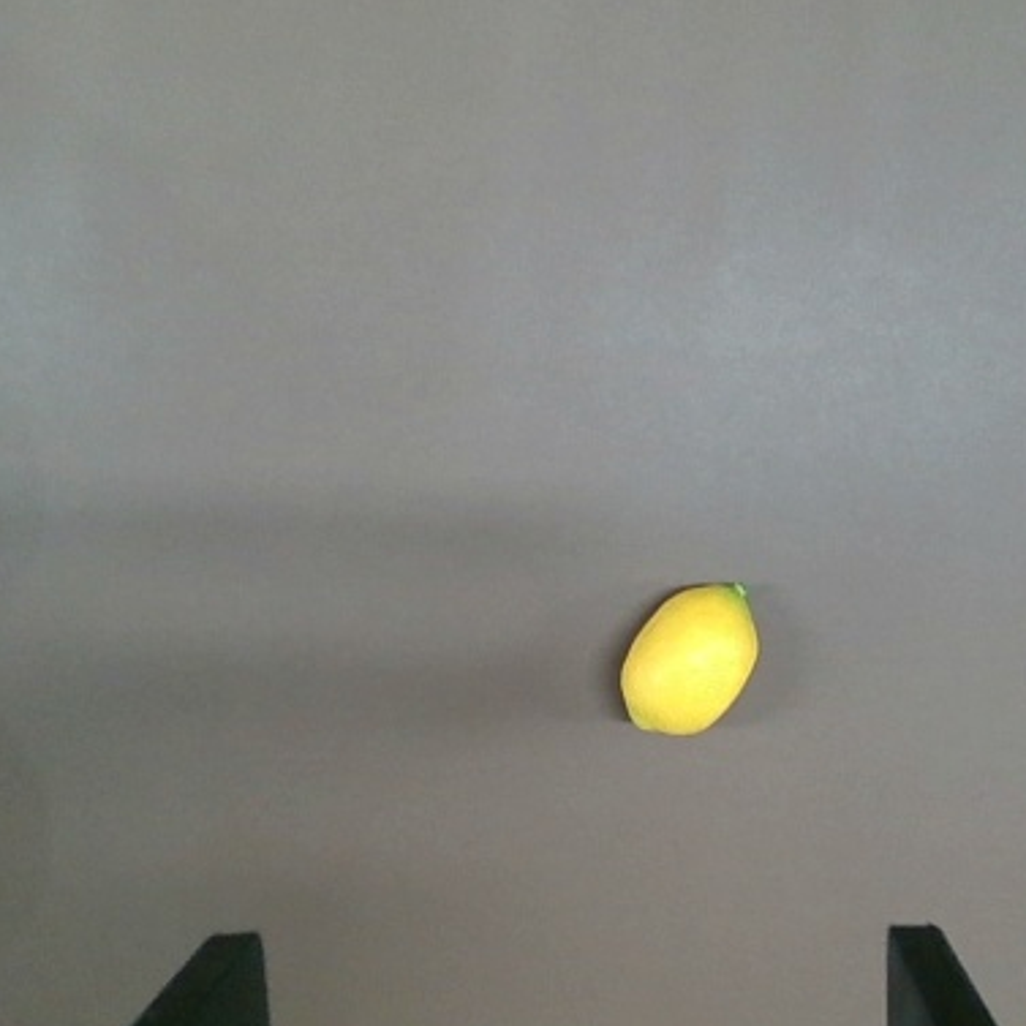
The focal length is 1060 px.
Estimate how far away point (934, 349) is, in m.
0.571
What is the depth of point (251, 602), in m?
0.587
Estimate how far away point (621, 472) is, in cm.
57.9
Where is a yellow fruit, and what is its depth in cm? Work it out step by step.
Position in the image: (692, 651)
Edges: (645, 728), (740, 585)
Size in the image = sqrt((740 - 645)^2 + (728 - 585)^2) = 172 px
Actual size ≈ 9.0 cm
Depth = focal length * actual size / size in the image = 1060 * 9.0 / 172 = 55.5 cm
